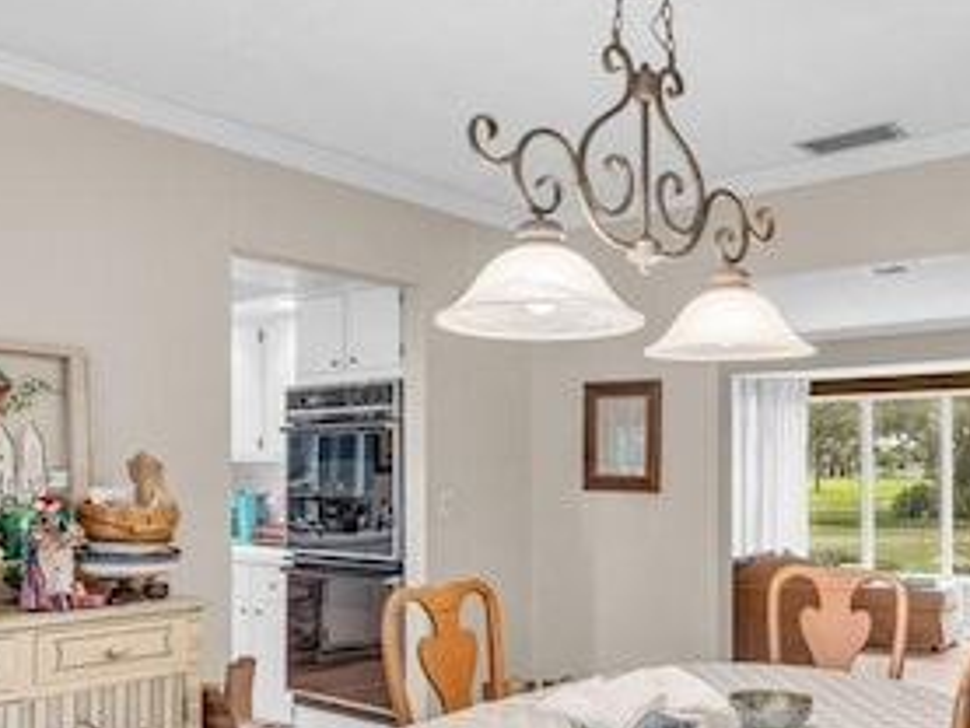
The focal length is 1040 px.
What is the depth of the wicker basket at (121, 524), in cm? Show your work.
Edge pixels: (76, 519), (179, 522)
Real size: about 28.8 cm
Size in pixels = sqrt((179 - 76)^2 + (522 - 519)^2) = 103 px
Depth = focal length * real size / size in pixels = 1040 * 28.8 / 103 = 290.8 cm
